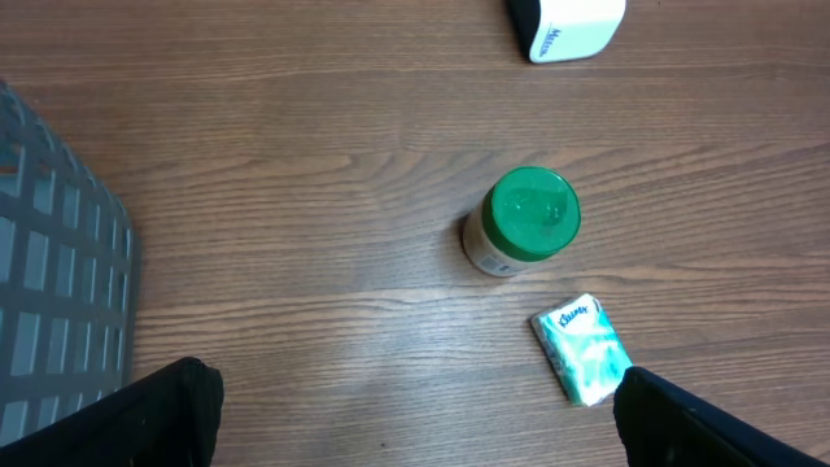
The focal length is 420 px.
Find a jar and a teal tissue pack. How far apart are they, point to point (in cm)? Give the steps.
Jar: at (525, 218), depth ≈ 28.7 cm
Teal tissue pack: at (589, 358), depth ≈ 32.3 cm
Difference across the image ≈ 12.2 cm
Depth difference = 32.3 − 28.7 = 3.6 cm
Straight-line distance = √(difference across the image² + depth difference²) = √(12.2² + 3.6²) = 12.7 cm
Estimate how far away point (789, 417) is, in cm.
36.1
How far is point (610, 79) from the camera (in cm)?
43.8
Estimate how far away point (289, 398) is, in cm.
31.4
